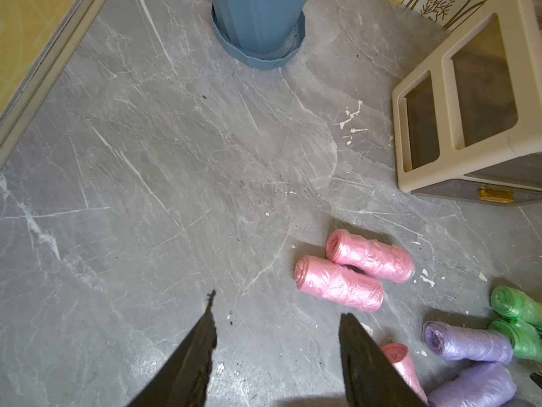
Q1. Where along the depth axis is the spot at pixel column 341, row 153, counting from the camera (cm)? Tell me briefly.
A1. Somewhere near 32.1 centimetres.

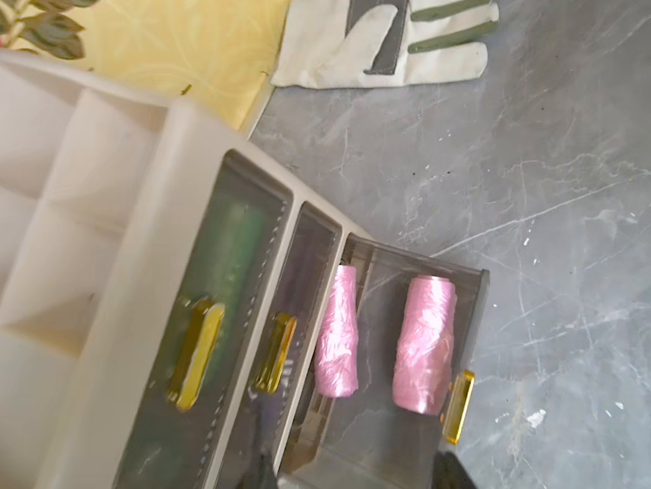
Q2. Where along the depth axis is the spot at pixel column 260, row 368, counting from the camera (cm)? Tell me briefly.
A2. Somewhere near 25.5 centimetres.

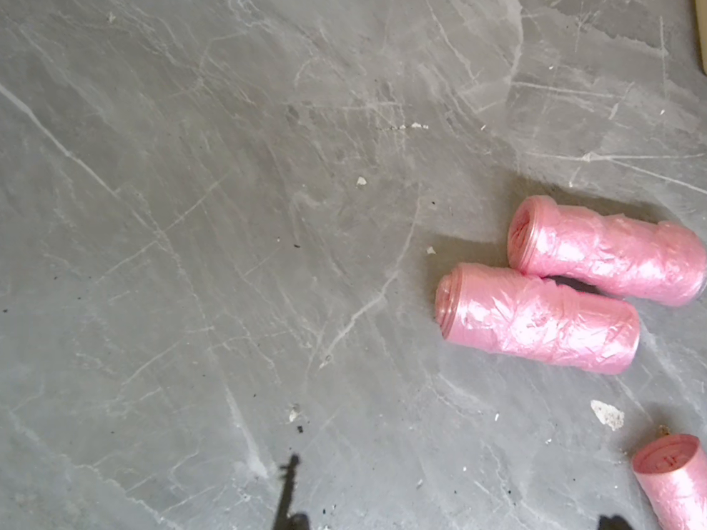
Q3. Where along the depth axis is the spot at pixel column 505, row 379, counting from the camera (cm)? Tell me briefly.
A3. Somewhere near 24.5 centimetres.

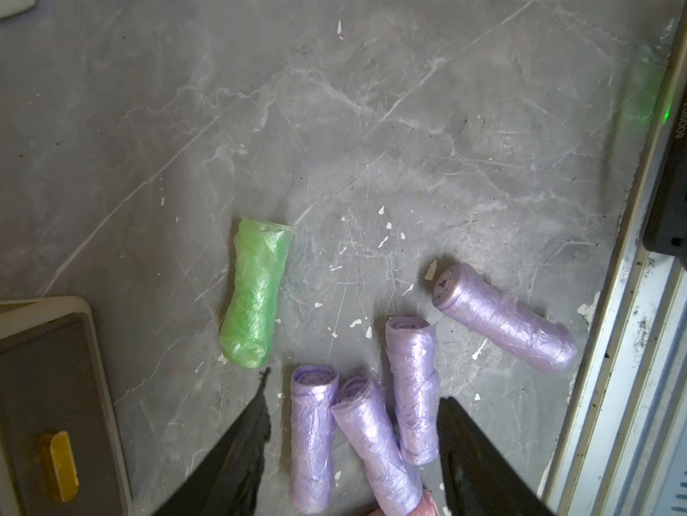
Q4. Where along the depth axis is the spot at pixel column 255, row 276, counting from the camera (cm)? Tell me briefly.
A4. Somewhere near 19.8 centimetres.

